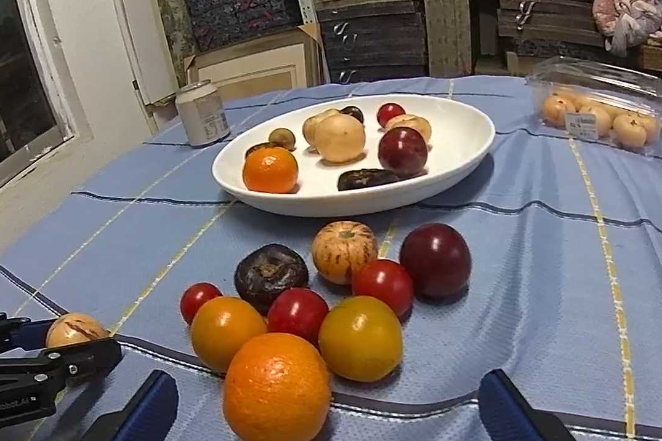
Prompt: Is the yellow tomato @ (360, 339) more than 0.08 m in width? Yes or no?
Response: no

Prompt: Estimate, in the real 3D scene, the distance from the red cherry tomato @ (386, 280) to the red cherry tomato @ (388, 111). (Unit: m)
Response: 0.262 m

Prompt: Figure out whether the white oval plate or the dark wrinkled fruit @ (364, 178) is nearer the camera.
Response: the dark wrinkled fruit

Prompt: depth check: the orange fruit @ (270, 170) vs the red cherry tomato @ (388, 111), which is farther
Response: the red cherry tomato

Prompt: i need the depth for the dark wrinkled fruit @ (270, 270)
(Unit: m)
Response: 0.215 m

